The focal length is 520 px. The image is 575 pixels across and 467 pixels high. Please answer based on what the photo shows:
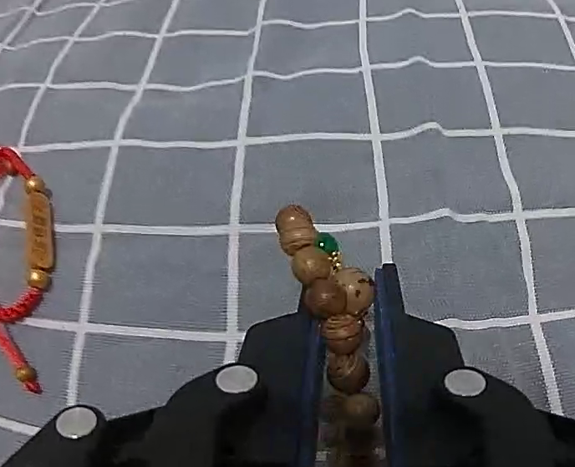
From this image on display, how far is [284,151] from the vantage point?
7.27 inches

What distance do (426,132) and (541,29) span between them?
0.09 meters

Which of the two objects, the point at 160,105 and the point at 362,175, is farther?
the point at 160,105

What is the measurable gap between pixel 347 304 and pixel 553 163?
11.5 cm

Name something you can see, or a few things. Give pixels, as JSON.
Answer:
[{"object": "brown wooden bead bracelet", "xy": [343, 331]}]

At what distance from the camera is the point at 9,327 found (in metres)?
0.16

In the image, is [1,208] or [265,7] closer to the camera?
[1,208]

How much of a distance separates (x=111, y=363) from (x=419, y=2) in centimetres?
20.5

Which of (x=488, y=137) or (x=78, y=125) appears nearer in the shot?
(x=488, y=137)

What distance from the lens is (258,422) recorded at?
7.3 centimetres

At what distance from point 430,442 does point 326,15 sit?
20.6cm

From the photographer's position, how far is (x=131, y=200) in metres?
0.18

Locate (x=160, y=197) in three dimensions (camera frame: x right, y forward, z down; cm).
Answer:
(-4.5, 18.0, -1.2)

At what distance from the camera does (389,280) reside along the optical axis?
0.363 feet

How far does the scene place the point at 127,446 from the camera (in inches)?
2.75

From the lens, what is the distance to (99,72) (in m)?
0.22

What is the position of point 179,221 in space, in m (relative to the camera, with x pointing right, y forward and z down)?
(-0.037, 0.174, -0.003)

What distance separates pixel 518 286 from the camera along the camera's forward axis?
14.9 centimetres
